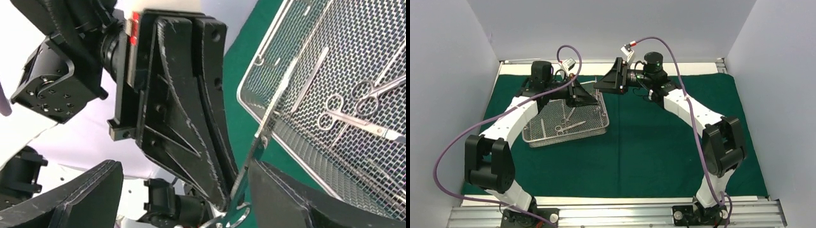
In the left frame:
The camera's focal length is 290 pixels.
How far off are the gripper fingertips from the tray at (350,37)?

36.5 centimeters, roughly.

